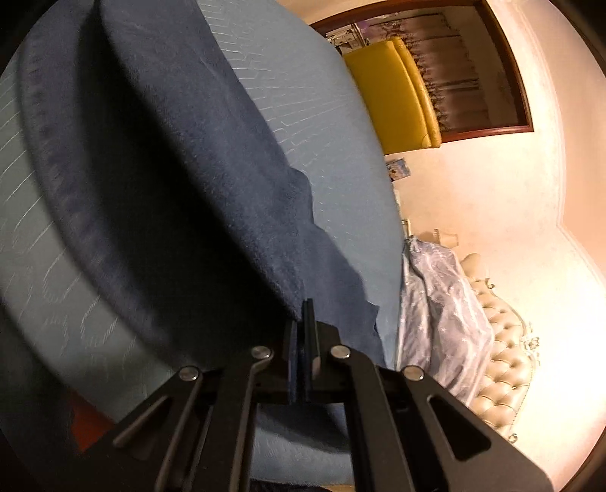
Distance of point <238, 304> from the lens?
Looks like 167 mm.

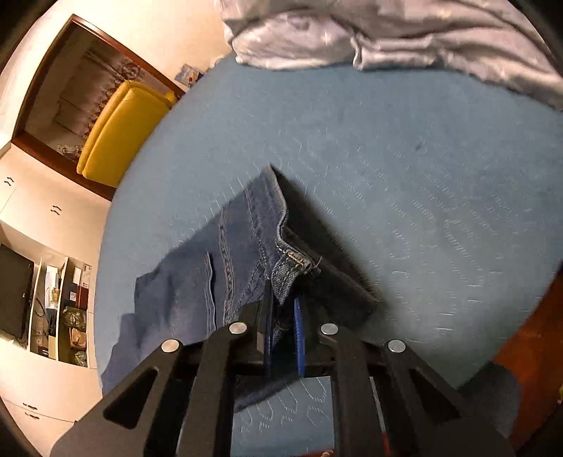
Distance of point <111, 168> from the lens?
Looks like 1242 mm.

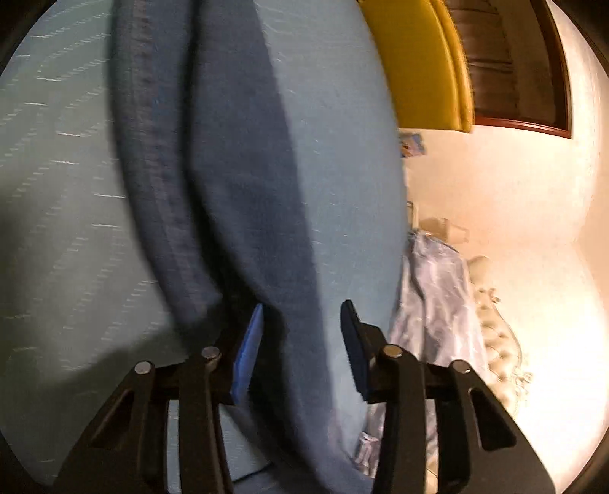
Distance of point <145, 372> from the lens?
Looks like 60 mm.

